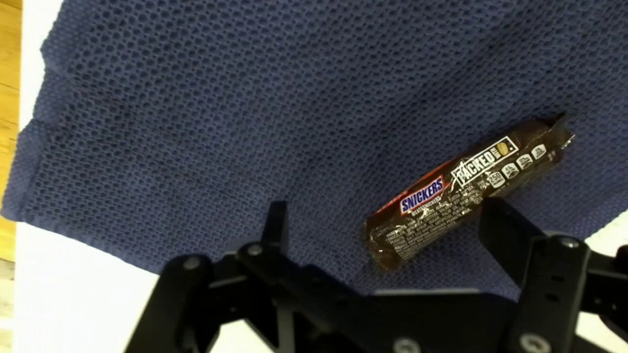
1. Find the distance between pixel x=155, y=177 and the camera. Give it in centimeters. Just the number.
22.3
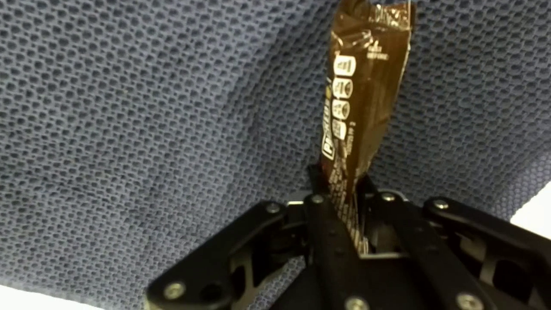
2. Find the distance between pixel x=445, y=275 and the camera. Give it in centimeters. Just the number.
7.8
